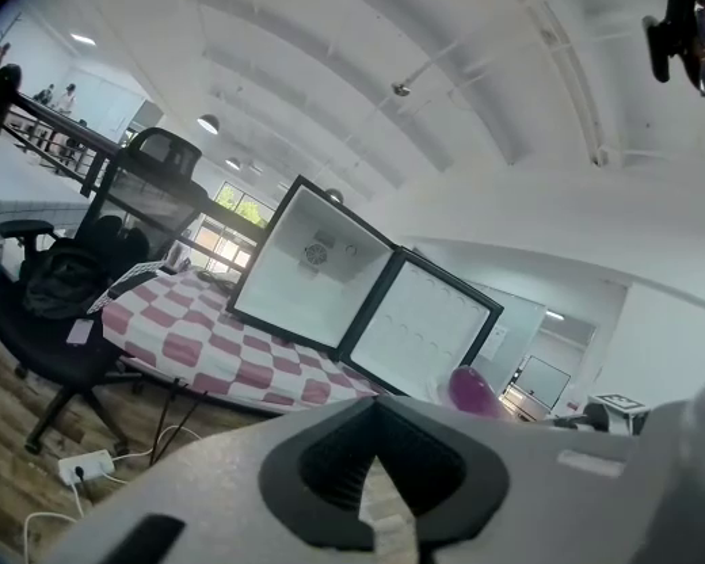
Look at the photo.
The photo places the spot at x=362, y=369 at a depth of 66.5 centimetres.
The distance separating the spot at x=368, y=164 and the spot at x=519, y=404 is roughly 678.3 centimetres.
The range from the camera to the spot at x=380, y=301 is 71.5 centimetres.
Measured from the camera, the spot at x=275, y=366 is 52.3 centimetres away.
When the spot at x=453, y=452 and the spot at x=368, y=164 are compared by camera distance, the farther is the spot at x=368, y=164.
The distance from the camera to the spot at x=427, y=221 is 346.3 centimetres.
